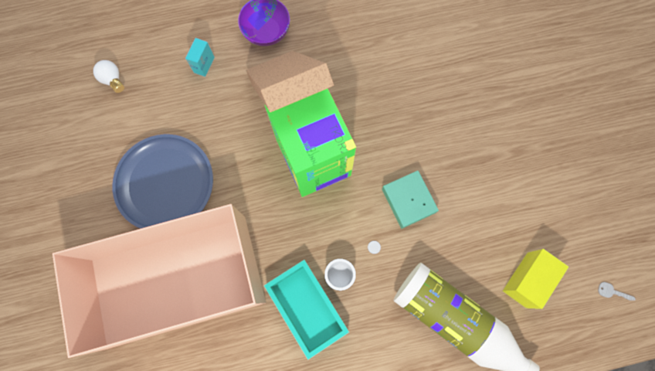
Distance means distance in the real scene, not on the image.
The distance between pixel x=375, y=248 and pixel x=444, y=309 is 14 cm.
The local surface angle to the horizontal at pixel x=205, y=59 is 90°.
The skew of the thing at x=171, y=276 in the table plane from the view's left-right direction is 16°.
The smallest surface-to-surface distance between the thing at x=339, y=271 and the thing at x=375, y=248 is 4 cm.
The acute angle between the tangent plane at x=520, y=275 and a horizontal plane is 90°.
